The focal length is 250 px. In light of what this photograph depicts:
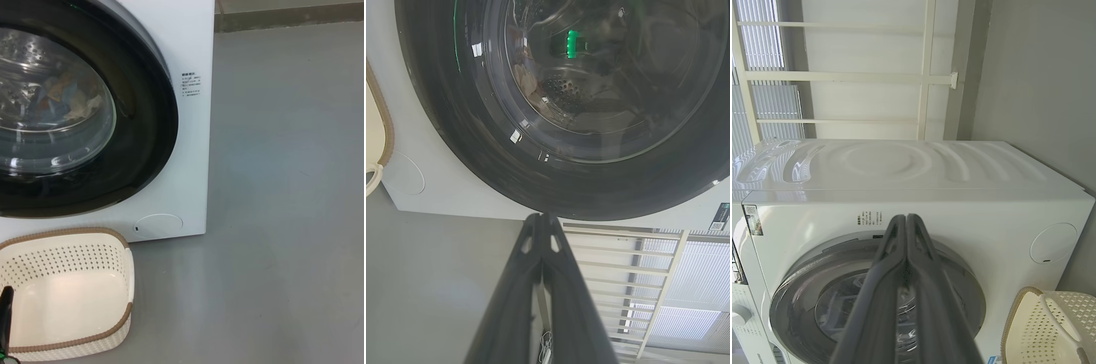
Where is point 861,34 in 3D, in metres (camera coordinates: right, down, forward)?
(-0.224, -0.632, 1.033)

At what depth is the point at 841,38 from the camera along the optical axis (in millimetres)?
1028

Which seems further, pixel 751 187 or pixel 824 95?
pixel 824 95

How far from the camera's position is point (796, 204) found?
40.6cm

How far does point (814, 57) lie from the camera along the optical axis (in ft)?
3.403

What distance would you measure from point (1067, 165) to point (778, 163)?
667 millimetres

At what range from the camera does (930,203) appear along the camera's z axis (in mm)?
449

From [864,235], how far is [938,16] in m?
1.053

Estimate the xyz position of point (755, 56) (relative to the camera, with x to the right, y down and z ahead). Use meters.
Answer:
(-0.674, -0.536, 0.994)

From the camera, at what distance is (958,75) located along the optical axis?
43.17 inches

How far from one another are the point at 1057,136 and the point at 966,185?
0.321m

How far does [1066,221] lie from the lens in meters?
0.518

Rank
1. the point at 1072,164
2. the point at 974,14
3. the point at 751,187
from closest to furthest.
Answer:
the point at 751,187, the point at 1072,164, the point at 974,14

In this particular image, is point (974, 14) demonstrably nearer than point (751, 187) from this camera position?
No

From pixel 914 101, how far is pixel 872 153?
0.680 meters

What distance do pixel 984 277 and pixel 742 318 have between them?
54.1 centimetres

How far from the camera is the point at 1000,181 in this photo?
0.531 m

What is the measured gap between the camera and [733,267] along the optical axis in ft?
1.509

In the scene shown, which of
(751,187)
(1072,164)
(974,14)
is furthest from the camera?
(974,14)

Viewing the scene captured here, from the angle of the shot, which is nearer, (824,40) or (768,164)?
(768,164)

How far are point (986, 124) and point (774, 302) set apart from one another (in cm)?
94.1

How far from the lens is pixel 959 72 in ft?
3.578

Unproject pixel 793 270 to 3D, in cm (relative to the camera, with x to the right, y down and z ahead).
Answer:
(-21.4, 15.9, 42.7)
